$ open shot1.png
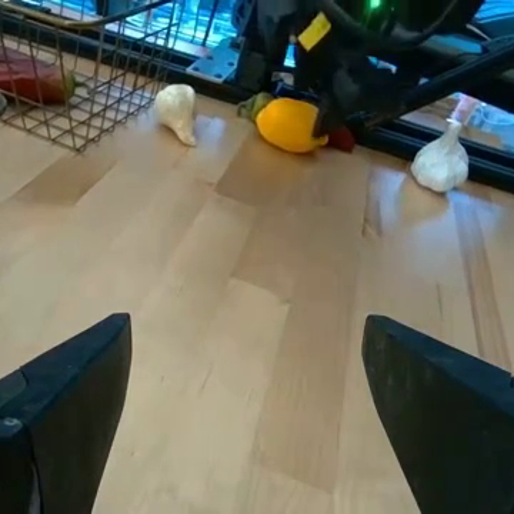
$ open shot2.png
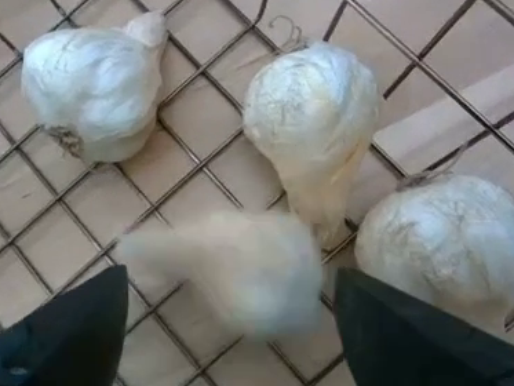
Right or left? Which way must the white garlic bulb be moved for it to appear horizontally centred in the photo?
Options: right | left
right
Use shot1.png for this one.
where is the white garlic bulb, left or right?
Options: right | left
left
